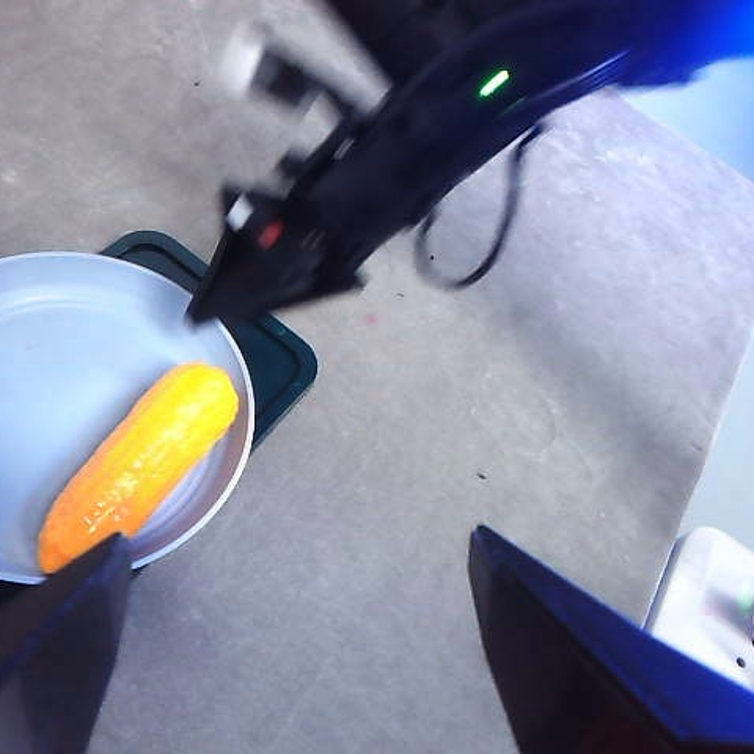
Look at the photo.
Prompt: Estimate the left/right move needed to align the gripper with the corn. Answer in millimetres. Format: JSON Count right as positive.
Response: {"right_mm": -83}

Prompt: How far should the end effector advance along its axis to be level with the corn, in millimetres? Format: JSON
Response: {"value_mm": 215}

